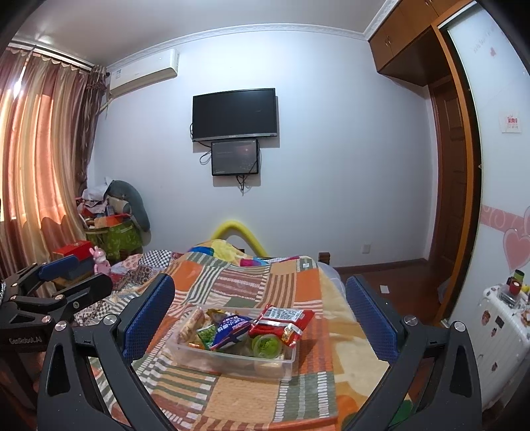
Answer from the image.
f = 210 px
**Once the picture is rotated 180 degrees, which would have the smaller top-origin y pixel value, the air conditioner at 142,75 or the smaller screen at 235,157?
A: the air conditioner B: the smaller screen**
B: the smaller screen

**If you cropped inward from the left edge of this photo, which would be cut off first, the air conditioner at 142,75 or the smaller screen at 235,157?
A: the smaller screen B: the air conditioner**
B: the air conditioner

